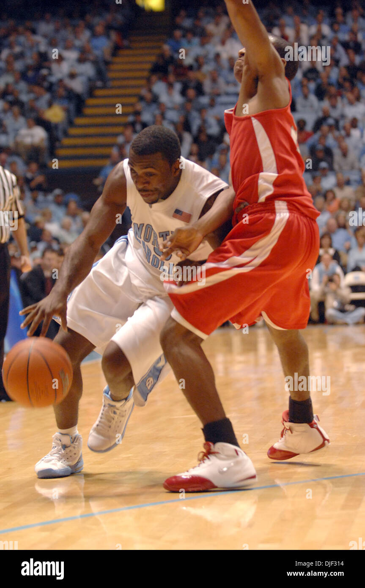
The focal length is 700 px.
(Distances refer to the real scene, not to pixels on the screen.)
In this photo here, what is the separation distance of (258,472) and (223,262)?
0.99 metres

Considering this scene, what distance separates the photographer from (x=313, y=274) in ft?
33.9

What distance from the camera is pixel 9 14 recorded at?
1650 cm

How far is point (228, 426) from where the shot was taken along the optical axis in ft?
9.23

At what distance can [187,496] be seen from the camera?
2777mm

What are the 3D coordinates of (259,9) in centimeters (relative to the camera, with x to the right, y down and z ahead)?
(170, -625, 1543)

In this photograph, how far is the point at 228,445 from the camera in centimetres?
279

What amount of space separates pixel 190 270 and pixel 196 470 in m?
0.83

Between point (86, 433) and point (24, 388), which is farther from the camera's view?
point (86, 433)

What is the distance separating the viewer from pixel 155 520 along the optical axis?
2463 mm

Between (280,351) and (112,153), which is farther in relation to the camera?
(112,153)

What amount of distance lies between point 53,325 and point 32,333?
400 centimetres

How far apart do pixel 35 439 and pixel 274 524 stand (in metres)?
2.03

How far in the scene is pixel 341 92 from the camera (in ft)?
43.1

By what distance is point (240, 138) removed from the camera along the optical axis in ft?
9.87

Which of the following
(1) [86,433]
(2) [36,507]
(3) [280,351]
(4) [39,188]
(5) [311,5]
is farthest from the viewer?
(5) [311,5]

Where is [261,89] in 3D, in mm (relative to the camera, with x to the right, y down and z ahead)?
(326, -850, 2910)

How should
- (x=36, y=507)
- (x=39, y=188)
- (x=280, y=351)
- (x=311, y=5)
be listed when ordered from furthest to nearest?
(x=311, y=5) > (x=39, y=188) > (x=280, y=351) > (x=36, y=507)

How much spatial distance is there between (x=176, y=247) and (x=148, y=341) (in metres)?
0.49

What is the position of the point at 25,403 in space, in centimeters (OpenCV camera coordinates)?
(-66, 46, 294)

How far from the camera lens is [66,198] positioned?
1236cm

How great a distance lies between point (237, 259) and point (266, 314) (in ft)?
1.69

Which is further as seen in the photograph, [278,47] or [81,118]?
[81,118]
